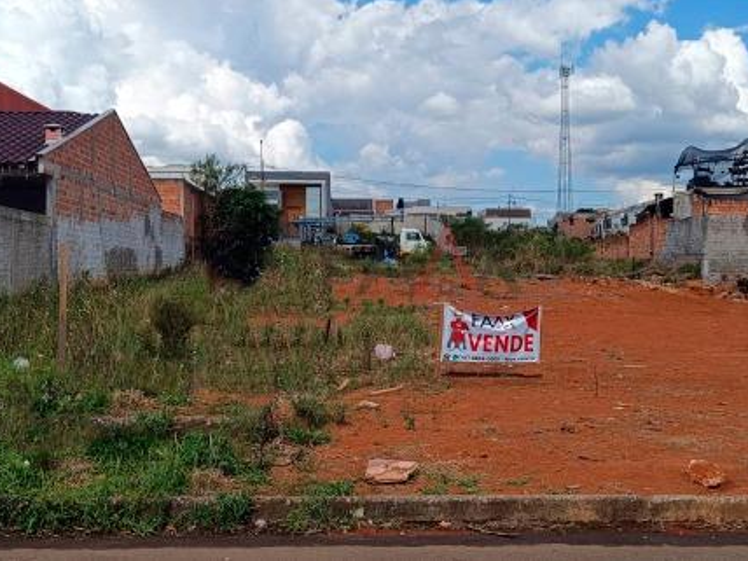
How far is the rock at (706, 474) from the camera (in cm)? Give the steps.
Edges: (685, 465), (727, 482)
Actual size ≈ 31.0 cm
Size in pixels = √((727 - 685)² + (482 - 465)²) = 45 px
Focal length ≈ 990 px
Depth = focal length · actual size / size in pixels = 990 · 31.0 / 45 = 682.0 cm
